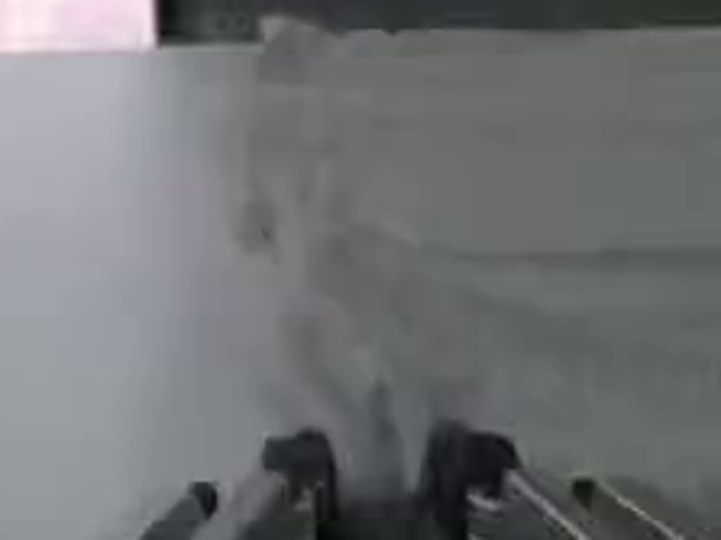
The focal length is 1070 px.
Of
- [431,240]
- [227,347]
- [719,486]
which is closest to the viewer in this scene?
[719,486]

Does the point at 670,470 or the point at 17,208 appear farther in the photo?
the point at 17,208

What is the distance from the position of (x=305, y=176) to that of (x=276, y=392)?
0.130 metres

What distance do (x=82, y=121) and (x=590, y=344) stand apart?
0.762 feet

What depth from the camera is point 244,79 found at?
45.0 centimetres

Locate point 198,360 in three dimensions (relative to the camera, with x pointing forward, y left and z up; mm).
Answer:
(264, 40, -22)

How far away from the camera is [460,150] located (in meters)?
0.375

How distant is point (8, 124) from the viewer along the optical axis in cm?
40.1

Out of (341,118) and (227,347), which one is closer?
(227,347)

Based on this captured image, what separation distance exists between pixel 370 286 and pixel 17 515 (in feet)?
0.375

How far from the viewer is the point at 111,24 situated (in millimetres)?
1592

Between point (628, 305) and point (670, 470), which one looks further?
point (628, 305)

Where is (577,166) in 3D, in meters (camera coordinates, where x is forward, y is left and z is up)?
(0.362, -0.073, 0.035)

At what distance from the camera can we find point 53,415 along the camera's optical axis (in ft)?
0.800

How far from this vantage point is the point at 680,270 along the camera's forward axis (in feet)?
0.966

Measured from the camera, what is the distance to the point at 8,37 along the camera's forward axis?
1577 millimetres

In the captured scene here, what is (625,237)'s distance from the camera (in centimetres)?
31.4

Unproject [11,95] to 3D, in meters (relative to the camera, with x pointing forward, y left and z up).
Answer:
(0.431, 0.144, 0.072)

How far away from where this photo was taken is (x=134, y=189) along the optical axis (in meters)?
0.354

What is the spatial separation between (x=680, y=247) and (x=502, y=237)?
5.0cm

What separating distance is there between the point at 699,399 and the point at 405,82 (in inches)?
9.31

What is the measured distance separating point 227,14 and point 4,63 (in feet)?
3.057

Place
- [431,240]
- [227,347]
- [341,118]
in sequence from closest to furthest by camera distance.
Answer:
[227,347], [431,240], [341,118]
